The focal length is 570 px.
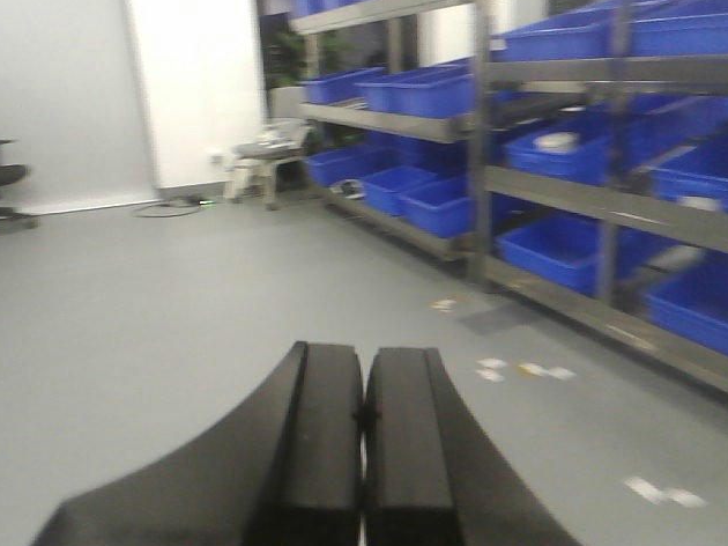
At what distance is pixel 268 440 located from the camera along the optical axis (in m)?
0.082

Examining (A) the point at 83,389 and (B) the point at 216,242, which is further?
(B) the point at 216,242

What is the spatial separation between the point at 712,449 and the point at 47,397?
208.0 cm

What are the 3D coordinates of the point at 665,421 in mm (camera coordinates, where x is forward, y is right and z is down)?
(1599, 816, 402)

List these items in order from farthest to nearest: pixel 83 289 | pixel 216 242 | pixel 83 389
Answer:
pixel 216 242 > pixel 83 289 > pixel 83 389

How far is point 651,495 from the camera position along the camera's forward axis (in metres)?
1.402

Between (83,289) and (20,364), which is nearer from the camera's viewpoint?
(20,364)

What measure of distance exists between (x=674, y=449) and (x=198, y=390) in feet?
4.874

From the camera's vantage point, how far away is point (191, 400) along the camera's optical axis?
1.972m

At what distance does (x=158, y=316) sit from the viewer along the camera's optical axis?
2606 millimetres

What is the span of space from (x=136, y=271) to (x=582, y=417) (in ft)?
7.974

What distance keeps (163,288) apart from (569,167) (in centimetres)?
206.9

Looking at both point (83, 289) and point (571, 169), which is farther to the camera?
point (83, 289)

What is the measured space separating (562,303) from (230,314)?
145.6 cm

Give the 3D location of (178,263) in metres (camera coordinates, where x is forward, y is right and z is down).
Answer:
(3.259, -1.065, -0.057)

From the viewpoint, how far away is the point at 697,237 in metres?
1.456

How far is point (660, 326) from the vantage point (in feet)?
5.535

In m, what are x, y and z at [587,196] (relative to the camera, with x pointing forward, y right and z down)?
(1.629, 0.631, -0.218)

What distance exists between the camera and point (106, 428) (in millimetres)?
1853

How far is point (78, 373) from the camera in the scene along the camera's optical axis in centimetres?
213.5

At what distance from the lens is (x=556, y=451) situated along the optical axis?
153.4 centimetres

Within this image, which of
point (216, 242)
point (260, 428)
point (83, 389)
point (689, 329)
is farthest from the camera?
point (216, 242)
